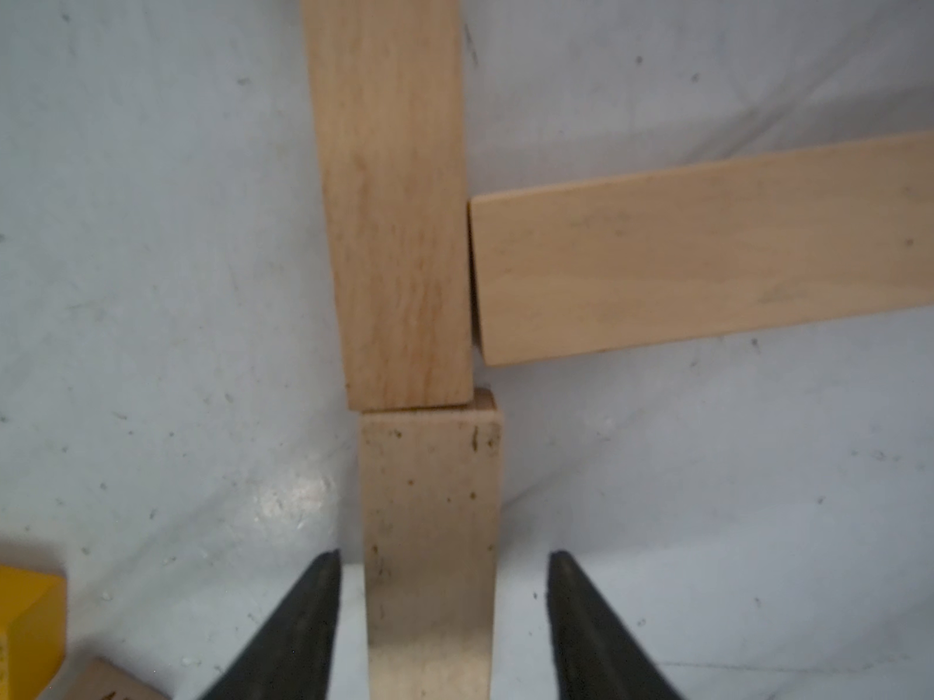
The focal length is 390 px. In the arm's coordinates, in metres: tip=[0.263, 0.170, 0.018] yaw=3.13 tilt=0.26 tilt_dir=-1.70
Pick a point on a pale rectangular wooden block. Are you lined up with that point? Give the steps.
Pale rectangular wooden block: at (431, 478)
Spot straight below the gripper: (447, 574)
Gap right in the picture ≈ -0.004 m
Gap up in the picture ≈ 0.029 m
Picture right, in the arm's axes = (cos(yaw), sin(yaw)) = (cos(3.13), sin(3.13)) = (-1.000, 0.012)
Picture up, in the arm's axes = (-sin(yaw), cos(yaw)) = (-0.012, -1.000)
Move = gap right · picture right + gap up · picture up = -0.004 · (-1.000, 0.012) + 0.029 · (-0.012, -1.000) = (0.004, -0.029) m
Target = tip + move = (0.263, 0.170) + (0.004, -0.029) = (0.267, 0.141) m
Length of the move = √(0.004² + (-0.029)²) = 0.029 m
Lined up (within 0.02 m)? 0.029 ≥ 0.02, so no
